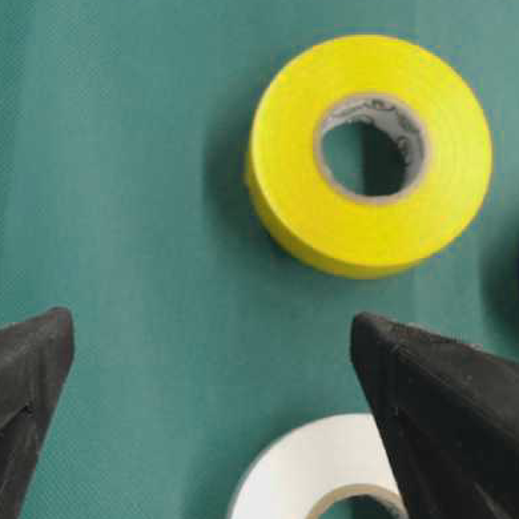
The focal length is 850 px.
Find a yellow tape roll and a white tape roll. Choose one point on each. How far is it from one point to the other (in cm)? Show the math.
Yellow tape roll: at (382, 81), depth: about 26.3 cm
White tape roll: at (329, 461), depth: about 24.0 cm
Difference in the image plane: about 11.5 cm
Depth difference = 26.3 - 24.0 = 2.3 cm
Straight-line distance = sqrt(difference in the image plane^2 + depth difference^2) = sqrt(11.5^2 + 2.3^2) = 11.7 cm
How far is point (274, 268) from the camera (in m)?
0.267
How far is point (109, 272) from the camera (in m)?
0.264
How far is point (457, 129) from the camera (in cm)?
26.1
